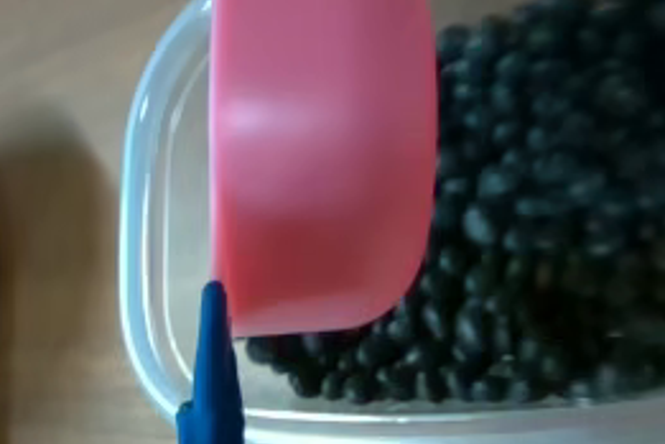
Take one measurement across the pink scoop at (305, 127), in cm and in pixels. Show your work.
Actual size ≈ 3.5 cm
Edges: (210, 127), (436, 127)
Size in pixels = 436 - 210 = 226 px
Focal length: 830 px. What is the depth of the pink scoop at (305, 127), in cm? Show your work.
Depth = focal length · actual size / size in pixels = 830 · 3.5 / 226 = 12.9 cm
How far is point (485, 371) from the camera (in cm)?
18.8
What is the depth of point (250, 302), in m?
0.135
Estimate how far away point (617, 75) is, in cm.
17.4
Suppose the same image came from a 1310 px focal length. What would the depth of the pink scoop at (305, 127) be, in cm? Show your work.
Depth = focal length · actual size / size in pixels = 1310 · 3.5 / 226 = 20.3 cm
